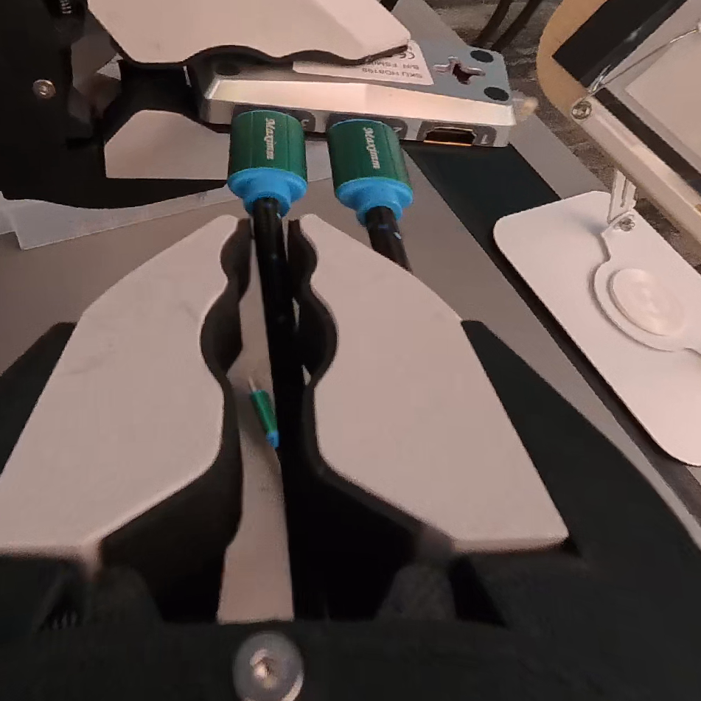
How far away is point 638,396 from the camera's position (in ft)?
1.519

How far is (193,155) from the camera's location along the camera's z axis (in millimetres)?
174

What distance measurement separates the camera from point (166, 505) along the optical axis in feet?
0.227

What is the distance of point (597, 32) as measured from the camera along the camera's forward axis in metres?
0.382

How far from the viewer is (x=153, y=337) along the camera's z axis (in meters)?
0.090

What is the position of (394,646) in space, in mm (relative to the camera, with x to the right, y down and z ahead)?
(3, 25, 58)

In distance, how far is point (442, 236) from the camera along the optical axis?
0.491 meters

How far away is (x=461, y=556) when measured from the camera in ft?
0.227

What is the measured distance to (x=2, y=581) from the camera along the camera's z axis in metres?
0.061

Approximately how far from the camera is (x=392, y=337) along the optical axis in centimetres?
9.4
